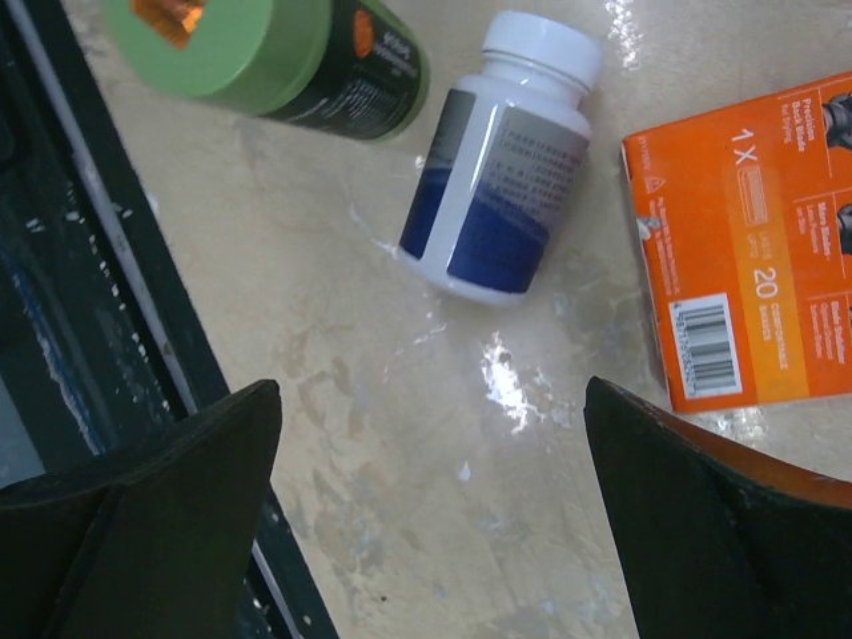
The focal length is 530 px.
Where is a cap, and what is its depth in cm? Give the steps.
Pixel: (527, 36)
Edges: (492, 26), (602, 66)
Span in pixels = sqrt((602 - 492)^2 + (66 - 26)^2) = 117 px
True span: about 3.6 cm
Distance = focal length * true span / span in pixels = 530 * 3.6 / 117 = 16.3 cm
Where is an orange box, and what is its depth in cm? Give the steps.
Pixel: (740, 187)
Edges: (736, 105), (785, 399)
Span in pixels = sqrt((785 - 736)^2 + (399 - 105)^2) = 298 px
True span: about 9.6 cm
Distance = focal length * true span / span in pixels = 530 * 9.6 / 298 = 17.1 cm
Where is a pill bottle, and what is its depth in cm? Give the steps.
Pixel: (513, 136)
Edges: (436, 134), (573, 180)
Span in pixels = sqrt((573 - 436)^2 + (180 - 134)^2) = 145 px
True span: about 4.7 cm
Distance = focal length * true span / span in pixels = 530 * 4.7 / 145 = 17.2 cm
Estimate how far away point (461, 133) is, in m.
0.162
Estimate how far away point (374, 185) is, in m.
0.225
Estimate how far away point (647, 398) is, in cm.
21.1
